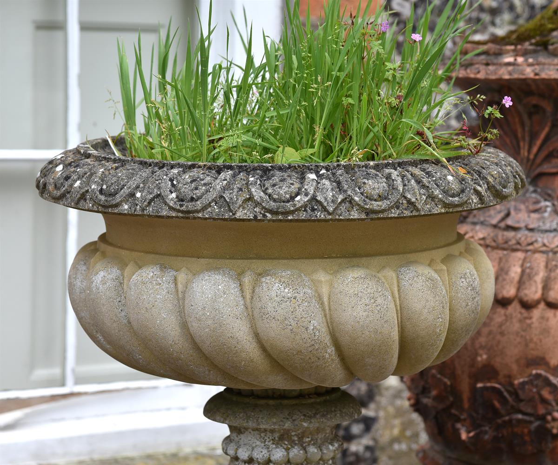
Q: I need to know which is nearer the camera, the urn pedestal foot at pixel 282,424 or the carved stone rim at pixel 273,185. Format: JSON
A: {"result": "carved stone rim"}
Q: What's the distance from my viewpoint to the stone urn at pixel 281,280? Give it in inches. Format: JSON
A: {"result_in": 52.2}
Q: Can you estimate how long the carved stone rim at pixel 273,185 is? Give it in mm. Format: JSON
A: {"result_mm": 572}
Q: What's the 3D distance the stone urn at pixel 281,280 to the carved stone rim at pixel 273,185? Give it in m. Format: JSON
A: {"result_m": 0.118}
